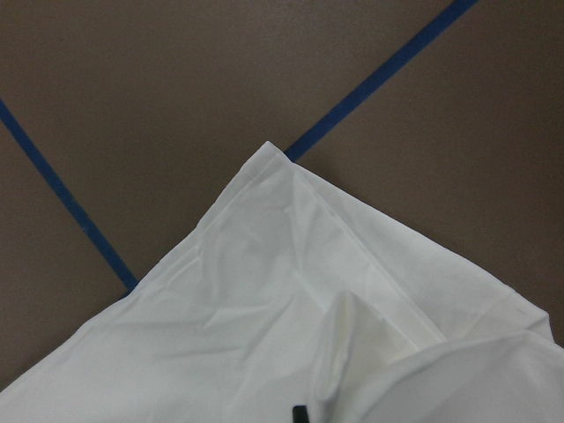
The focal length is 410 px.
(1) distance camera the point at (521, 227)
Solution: 24.3 centimeters
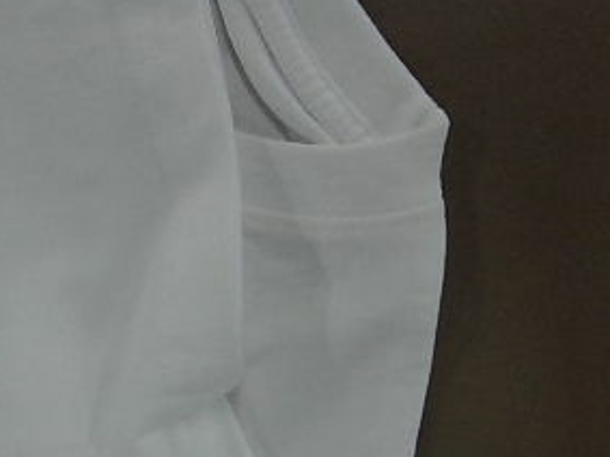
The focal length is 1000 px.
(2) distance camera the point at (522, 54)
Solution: 27.5 centimeters
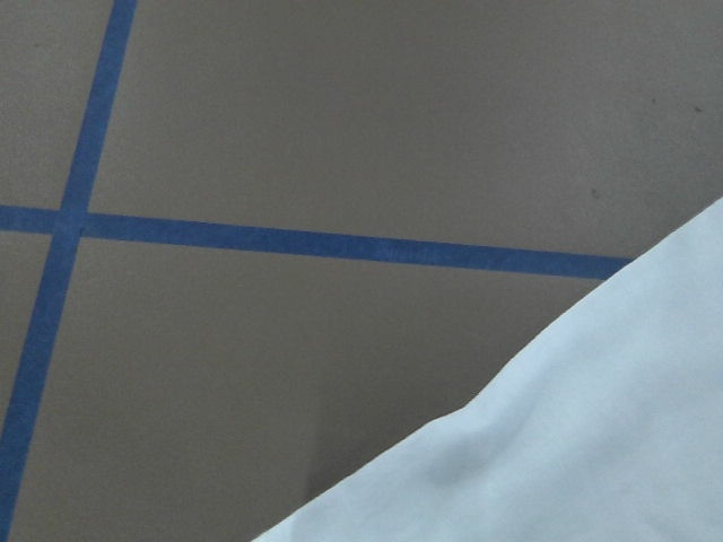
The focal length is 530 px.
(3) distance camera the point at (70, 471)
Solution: 17.2 centimeters
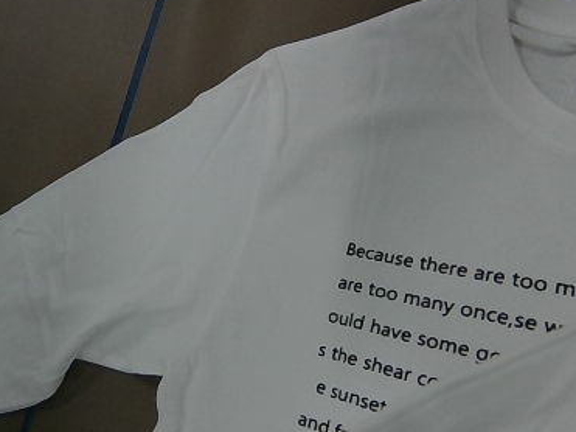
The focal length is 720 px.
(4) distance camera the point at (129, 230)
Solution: 57.4 centimeters
